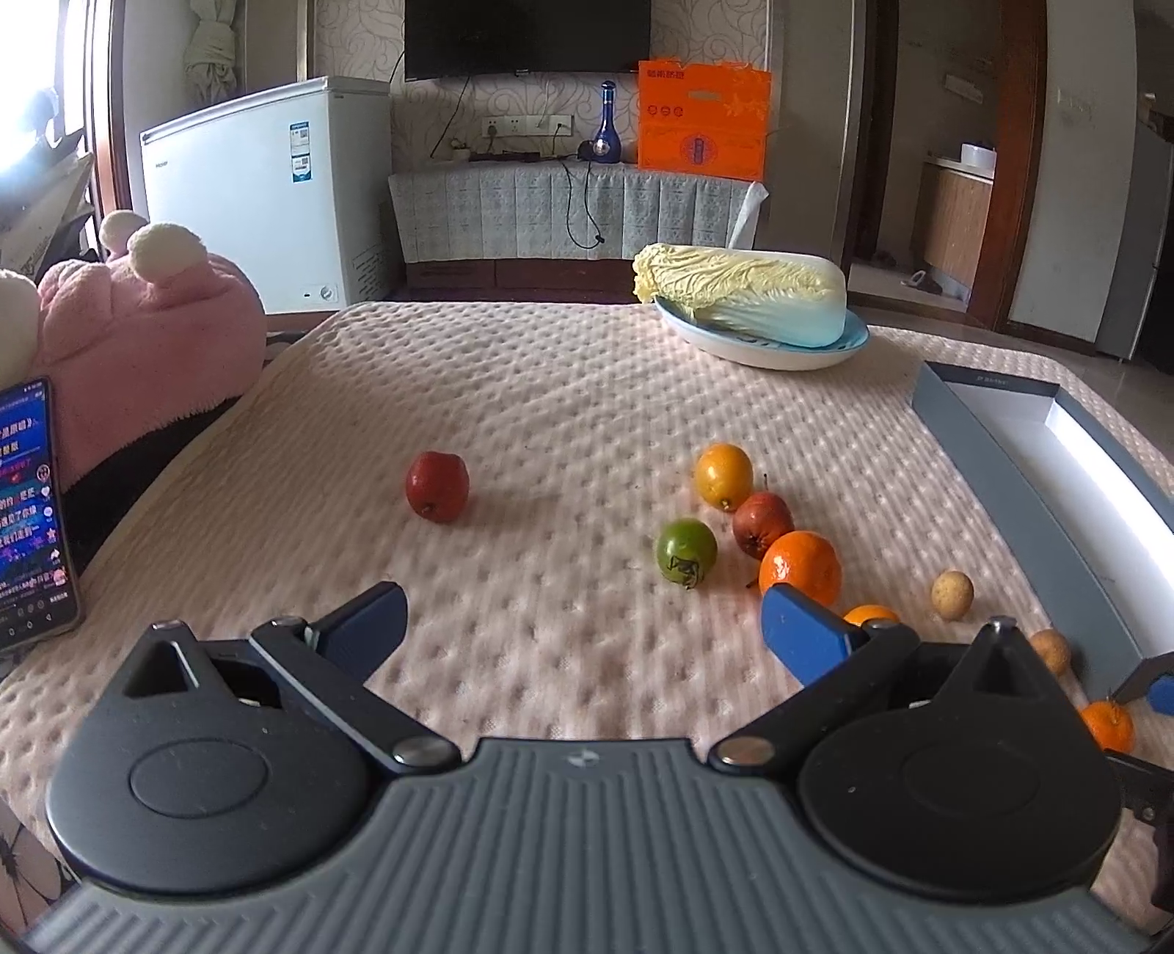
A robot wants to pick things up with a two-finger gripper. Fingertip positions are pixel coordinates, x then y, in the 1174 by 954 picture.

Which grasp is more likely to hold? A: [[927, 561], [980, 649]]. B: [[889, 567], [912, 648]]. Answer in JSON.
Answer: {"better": "A", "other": "misses"}

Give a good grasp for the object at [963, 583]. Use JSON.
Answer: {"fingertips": [[912, 580], [980, 628]]}

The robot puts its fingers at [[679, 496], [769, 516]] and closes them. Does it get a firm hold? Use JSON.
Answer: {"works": false, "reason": "misses"}

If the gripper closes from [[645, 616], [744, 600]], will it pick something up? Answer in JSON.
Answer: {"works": false, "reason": "misses"}

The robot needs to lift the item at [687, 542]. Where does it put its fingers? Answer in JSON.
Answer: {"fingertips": [[631, 554], [734, 575]]}

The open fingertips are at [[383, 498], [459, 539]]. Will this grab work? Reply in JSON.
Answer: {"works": false, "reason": "slips"}

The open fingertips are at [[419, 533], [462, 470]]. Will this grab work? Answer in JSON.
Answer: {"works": true}

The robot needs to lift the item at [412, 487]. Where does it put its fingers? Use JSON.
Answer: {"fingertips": [[377, 504], [501, 489]]}

